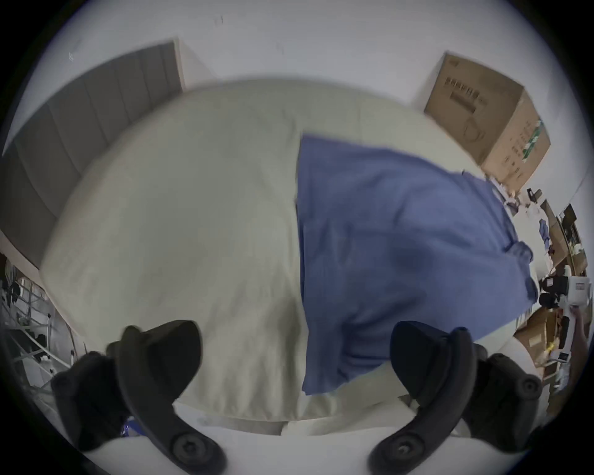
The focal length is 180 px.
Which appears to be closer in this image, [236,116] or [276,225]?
[276,225]

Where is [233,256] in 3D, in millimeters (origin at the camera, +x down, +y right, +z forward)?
(18, -65, 169)

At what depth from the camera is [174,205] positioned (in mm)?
198

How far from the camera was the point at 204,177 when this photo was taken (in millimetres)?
223

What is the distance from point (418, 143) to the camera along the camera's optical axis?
0.333 m

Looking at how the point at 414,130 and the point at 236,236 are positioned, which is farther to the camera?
the point at 414,130

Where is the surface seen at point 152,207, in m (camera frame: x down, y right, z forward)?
(-0.046, -0.211, 0.197)

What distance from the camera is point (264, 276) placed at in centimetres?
16.1

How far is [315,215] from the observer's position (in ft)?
0.657

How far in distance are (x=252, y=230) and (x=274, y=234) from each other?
0.079ft

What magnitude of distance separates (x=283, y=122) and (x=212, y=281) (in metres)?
0.327

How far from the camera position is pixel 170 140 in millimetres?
290

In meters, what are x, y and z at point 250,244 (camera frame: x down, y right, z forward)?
(0.007, -0.048, 0.176)

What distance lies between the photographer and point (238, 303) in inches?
5.82

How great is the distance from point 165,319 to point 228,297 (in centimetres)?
7.9

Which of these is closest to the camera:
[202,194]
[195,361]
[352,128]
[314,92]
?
[195,361]

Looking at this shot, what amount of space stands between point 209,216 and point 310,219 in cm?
12.0

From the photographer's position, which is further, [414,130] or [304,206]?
[414,130]

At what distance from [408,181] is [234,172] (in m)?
0.265

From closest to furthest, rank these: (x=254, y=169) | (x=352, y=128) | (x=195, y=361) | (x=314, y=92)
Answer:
(x=195, y=361) < (x=254, y=169) < (x=352, y=128) < (x=314, y=92)

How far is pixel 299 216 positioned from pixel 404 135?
0.389m

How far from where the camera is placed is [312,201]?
21.0cm

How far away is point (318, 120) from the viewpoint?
326 millimetres
